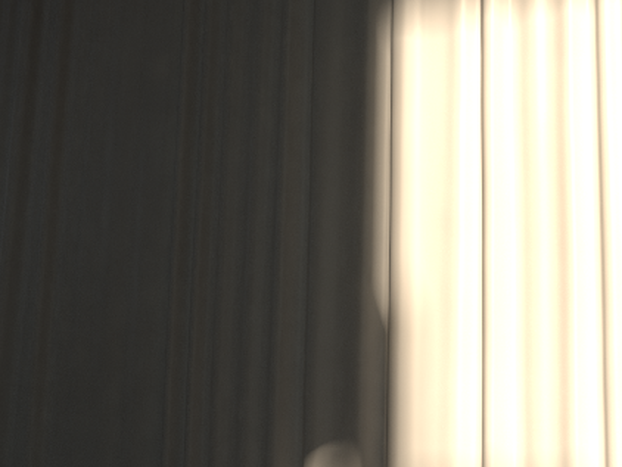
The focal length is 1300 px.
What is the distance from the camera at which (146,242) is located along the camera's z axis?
337 inches

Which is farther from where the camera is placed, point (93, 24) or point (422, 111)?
point (93, 24)

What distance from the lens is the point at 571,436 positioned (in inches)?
271

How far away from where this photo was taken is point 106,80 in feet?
29.7

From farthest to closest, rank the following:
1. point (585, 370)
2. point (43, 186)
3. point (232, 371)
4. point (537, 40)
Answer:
point (43, 186) > point (232, 371) > point (537, 40) > point (585, 370)

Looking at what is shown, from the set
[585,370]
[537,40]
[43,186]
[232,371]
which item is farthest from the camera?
[43,186]

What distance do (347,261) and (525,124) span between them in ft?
4.29

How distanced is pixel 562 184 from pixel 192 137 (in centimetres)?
258

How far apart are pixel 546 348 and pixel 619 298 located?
18.6 inches

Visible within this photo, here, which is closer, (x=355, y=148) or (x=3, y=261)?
(x=355, y=148)

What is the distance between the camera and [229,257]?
27.0 ft

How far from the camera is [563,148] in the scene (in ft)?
23.8

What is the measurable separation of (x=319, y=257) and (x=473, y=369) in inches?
46.7

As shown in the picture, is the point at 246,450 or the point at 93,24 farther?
the point at 93,24

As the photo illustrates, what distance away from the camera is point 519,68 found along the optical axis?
7554mm

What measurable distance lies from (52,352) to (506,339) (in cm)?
328

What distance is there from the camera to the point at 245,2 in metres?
8.60

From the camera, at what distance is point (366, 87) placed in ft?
26.1

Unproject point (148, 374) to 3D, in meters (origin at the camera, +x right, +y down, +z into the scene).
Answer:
(-1.06, 0.92, 8.35)

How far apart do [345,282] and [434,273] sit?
22.3 inches

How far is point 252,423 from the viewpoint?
788 cm

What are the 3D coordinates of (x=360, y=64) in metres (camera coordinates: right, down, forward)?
(0.30, -1.03, 8.01)

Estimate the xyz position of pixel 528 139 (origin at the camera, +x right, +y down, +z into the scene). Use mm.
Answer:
(1206, -523, 7396)
